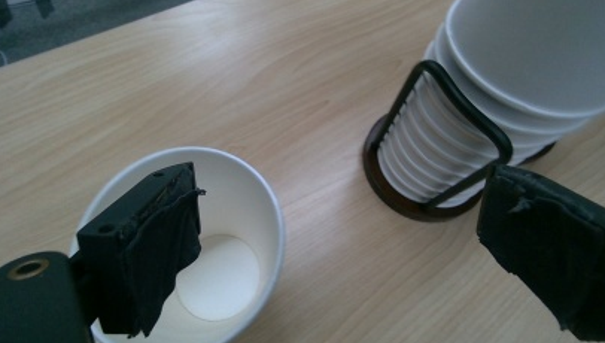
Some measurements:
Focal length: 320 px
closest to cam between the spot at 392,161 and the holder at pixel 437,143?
the holder at pixel 437,143
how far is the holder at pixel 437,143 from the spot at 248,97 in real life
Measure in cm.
Roughly 18.0 centimetres in a straight line.
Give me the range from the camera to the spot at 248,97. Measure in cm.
I'd say 30.4 centimetres.
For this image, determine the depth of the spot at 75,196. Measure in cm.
25.0 centimetres, roughly.
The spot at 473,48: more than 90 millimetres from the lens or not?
yes
